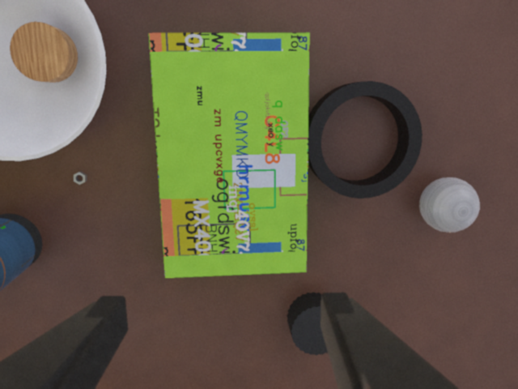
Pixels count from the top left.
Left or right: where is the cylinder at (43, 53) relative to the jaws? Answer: left
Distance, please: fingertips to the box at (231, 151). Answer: 23.6 cm
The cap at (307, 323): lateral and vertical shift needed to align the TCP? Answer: 5.5 cm right; 13.9 cm down
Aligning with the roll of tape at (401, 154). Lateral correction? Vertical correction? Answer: 13.6 cm right; 1.4 cm up
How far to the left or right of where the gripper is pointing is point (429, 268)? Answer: 17.9 cm right
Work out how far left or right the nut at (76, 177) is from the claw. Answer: 14.8 cm left
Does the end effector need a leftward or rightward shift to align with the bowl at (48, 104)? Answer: left
